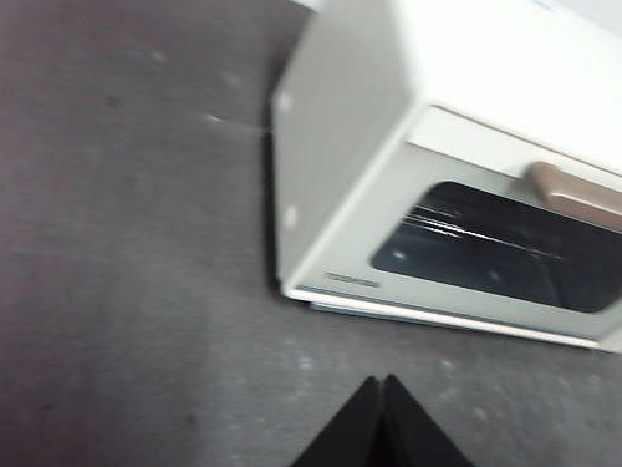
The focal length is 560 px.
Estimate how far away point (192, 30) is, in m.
0.555
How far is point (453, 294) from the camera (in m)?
0.412
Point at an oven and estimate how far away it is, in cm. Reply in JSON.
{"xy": [498, 193], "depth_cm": 32.4}
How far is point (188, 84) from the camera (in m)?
0.504
